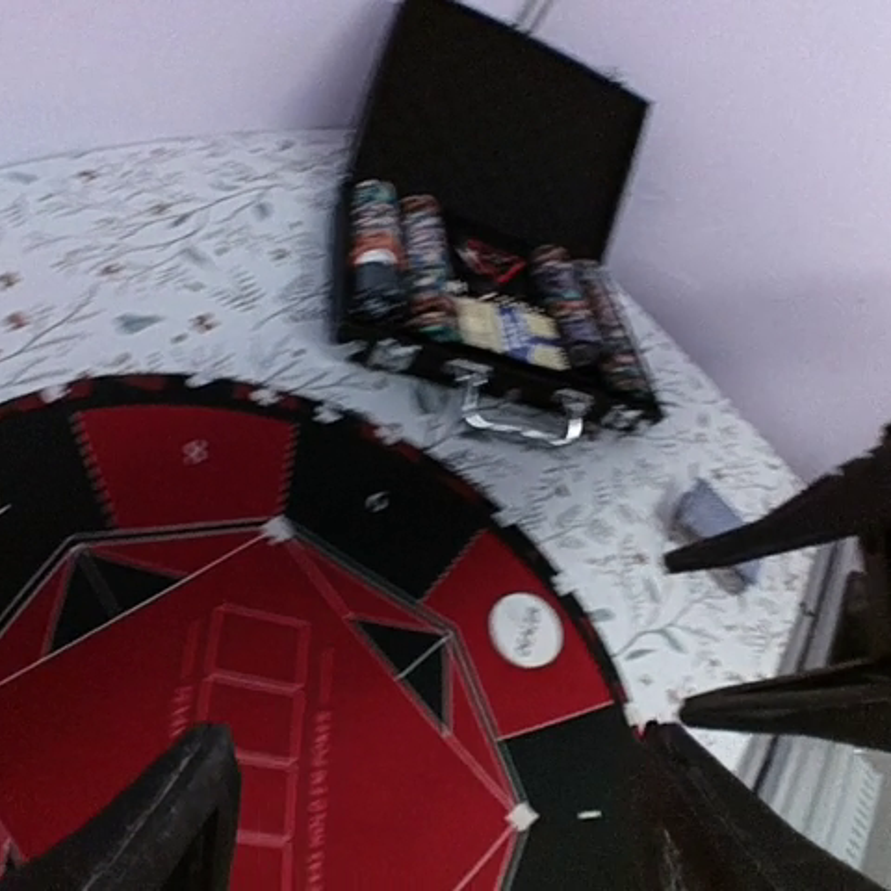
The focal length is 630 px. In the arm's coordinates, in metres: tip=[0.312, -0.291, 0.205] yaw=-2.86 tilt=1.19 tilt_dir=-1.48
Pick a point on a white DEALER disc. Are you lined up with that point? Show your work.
White DEALER disc: at (522, 622)
Spot straight below the gripper: (237, 825)
Gap right in the image ≈ 0.152 m
Gap up in the image ≈ 0.132 m
Image right, in the arm's axes = (cos(yaw), sin(yaw)) = (cos(-2.86), sin(-2.86)) = (-0.961, -0.278)
Image up, in the arm's axes = (-sin(yaw), cos(yaw)) = (0.278, -0.961)
Move = gap right · image right + gap up · image up = 0.152 · (-0.961, -0.278) + 0.132 · (0.278, -0.961) = (-0.109, -0.169) m
New position = tip + move = (0.312, -0.291) + (-0.109, -0.169) = (0.203, -0.460) m
Distance to move = √((-0.109)² + (-0.169)²) = 0.201 m
Lined up (within 0.02 m)? 0.201 ≥ 0.02, so no
